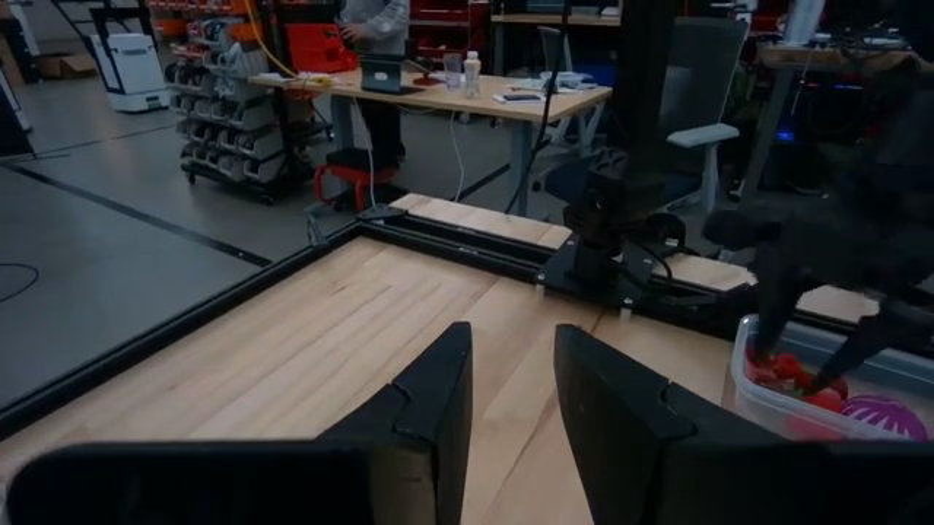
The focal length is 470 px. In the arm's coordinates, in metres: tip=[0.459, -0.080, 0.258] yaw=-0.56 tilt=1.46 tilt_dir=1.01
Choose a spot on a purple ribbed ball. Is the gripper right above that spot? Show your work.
Purple ribbed ball: pixel (888, 420)
Spot straight below the gripper: below the image
Gap right in the image ~ 0.334 m
Gap up in the image ~ 0.189 m
Image right, in the arm's axes = (cos(yaw), sin(yaw)) = (cos(-0.56), sin(-0.56)) = (0.847, -0.531)
Image up, in the arm's axes = (-sin(yaw), cos(yaw)) = (0.531, 0.847)
Move = gap right * image right + gap up * image up = 0.334 * (0.847, -0.531) + 0.189 * (0.531, 0.847) = (0.383, -0.017) m
Target = tip + move = (0.459, -0.080) + (0.383, -0.017) = (0.842, -0.097) m
Length of the move = sqrt(0.383**2 + (-0.017)**2) = 0.383 m
Lined up (within 0.02 m)? 0.383 >= 0.02, so no
